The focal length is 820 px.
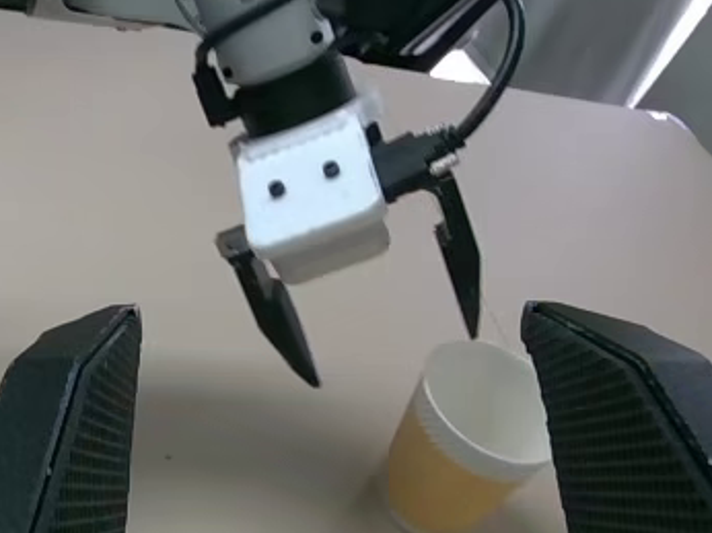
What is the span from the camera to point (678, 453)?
7.4 cm

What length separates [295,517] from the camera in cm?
40.6

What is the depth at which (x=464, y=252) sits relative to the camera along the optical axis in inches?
14.30

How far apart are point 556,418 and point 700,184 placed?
0.839 metres

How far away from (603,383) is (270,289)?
0.274 meters

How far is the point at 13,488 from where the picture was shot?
0.210ft

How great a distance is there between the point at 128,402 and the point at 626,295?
612 mm

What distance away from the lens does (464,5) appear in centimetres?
125.9

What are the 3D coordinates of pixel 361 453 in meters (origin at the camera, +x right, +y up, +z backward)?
(0.002, -0.102, -0.448)

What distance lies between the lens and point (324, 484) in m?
0.426

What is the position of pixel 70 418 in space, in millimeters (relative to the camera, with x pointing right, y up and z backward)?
(-26, -14, -71)

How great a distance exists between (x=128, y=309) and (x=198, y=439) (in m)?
0.332

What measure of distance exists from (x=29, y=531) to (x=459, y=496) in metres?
0.356

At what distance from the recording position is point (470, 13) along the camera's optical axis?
1.282m

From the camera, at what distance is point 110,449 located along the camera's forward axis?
8.1cm

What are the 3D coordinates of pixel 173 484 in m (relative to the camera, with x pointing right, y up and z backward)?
(-0.089, -0.107, -0.392)

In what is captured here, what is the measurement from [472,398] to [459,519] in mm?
60

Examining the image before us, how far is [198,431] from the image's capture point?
41.8cm
